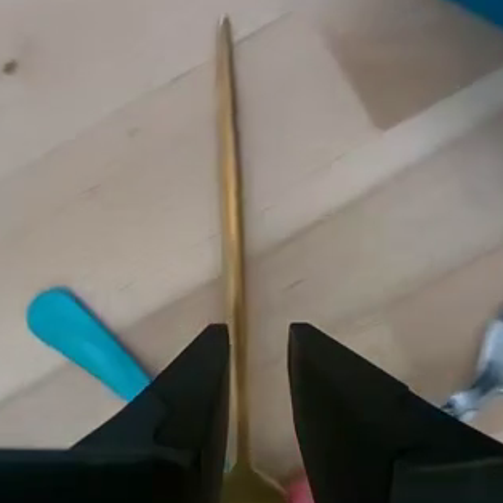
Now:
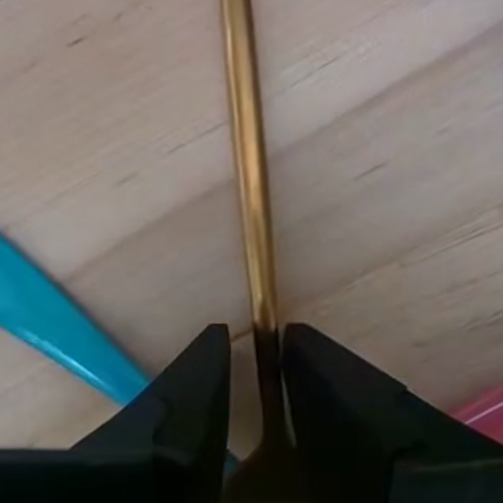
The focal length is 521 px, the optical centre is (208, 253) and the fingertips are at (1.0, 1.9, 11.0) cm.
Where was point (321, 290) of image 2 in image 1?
[269, 362]
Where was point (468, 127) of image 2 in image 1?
[370, 246]
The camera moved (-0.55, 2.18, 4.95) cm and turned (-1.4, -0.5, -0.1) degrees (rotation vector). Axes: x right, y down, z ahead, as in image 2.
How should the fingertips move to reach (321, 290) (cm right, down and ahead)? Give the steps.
Match in image 1: (269, 362)
Lens distortion: small
Without the rotation = (269, 362) rotated by (1.4, 0.5, 0.1) degrees = (273, 349)
Parallax in y = 349 − 290 = 59 px
Pixels from centre = 349 − 253 = 96 px
Depth = (focal length × move down − pixels from centre × move ahead) ÷ parallax = (521 × 2.18 − 96 × 4.95) ÷ 59 = (1135.78 − 475.2) ÷ 59 = 660.58 ÷ 59 = 11.2 cm
Right of the camera = (x − centre x) × depth ÷ focal length = (321 − 208) × 11.2 ÷ 521 = 2.4 cm
Down from the camera = (y − centre y) × depth ÷ focal length = (290 − 253) × 11.2 ÷ 521 = 0.8 cm
Offset = (right, down, depth) − fingertips = (2.4, 0.8, 11.2) − (1.0, 1.9, 11.0) = (1.4, -1.1, 0.2) cm
If I closed now, would that point be between the fingertips? maybe
